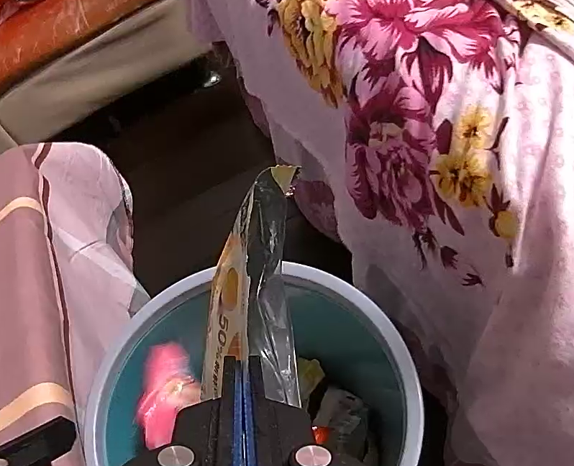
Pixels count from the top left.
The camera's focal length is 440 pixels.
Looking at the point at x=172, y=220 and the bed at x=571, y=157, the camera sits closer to the bed at x=571, y=157.
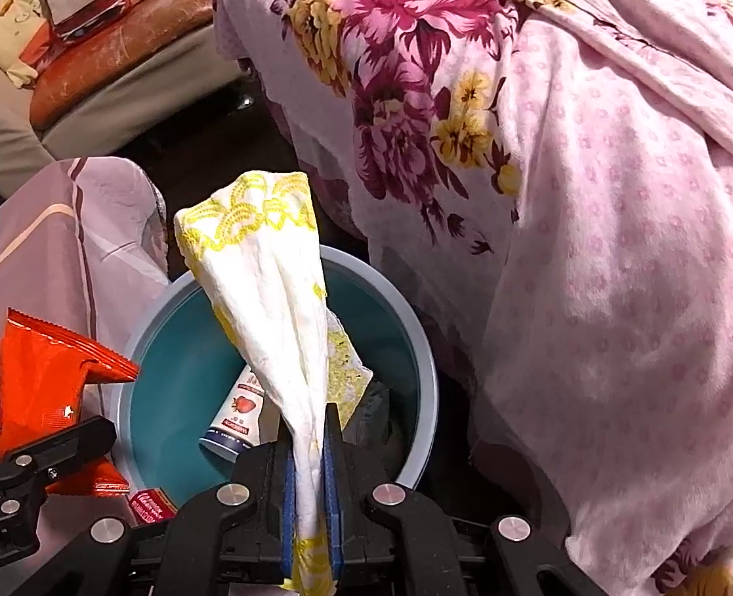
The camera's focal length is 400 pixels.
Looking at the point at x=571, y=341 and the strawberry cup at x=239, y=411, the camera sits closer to the point at x=571, y=341.
